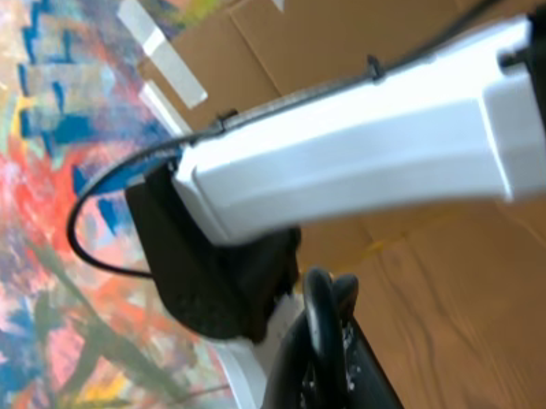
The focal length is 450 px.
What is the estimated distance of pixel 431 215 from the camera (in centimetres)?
95.6

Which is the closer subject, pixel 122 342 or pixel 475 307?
pixel 475 307

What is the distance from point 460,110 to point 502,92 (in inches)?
0.57

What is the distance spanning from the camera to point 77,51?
89.4 centimetres

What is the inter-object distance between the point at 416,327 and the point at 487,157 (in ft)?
2.00

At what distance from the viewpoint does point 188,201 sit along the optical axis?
0.23 metres

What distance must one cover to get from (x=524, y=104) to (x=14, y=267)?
1.16 meters

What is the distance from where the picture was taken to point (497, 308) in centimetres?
62.4

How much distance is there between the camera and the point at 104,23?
875mm

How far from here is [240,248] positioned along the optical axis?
26.8 cm

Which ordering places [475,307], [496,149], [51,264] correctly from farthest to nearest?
[51,264]
[475,307]
[496,149]

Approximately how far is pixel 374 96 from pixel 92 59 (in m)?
0.86

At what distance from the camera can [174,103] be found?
0.91 m

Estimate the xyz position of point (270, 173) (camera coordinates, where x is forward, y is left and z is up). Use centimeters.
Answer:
(20.2, 0.1, 1.4)

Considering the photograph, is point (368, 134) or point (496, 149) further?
point (368, 134)

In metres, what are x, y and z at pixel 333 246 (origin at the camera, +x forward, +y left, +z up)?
(0.995, -0.138, -0.096)

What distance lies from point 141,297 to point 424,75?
3.325 feet

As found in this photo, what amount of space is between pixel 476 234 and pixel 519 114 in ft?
2.44

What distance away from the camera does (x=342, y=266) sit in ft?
3.30

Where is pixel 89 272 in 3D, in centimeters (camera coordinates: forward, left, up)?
(105.7, 41.8, -15.8)

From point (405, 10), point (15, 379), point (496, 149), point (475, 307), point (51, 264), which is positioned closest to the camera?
point (496, 149)

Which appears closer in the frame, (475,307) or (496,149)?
(496,149)

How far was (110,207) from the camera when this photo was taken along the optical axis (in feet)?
3.28
